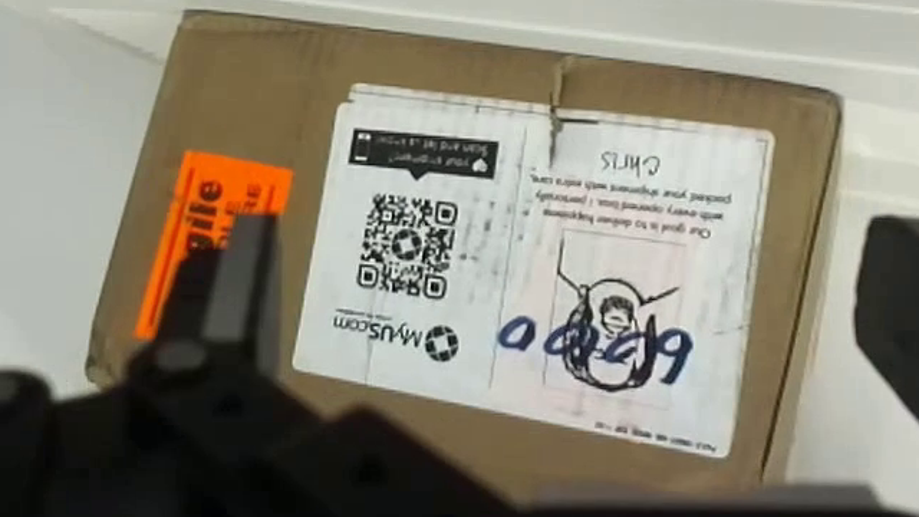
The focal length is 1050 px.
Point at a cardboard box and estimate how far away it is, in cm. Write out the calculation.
Position in the image: (266, 75)
Edges: (122, 220), (815, 314)
Apparent size = √((815 - 122)² + (314 - 220)²) = 699 px
Real size ≈ 24.7 cm
Depth = focal length · real size / apparent size = 1050 · 24.7 / 699 = 37.1 cm
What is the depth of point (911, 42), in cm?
25.5
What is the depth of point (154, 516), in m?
0.115
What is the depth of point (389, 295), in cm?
36.6
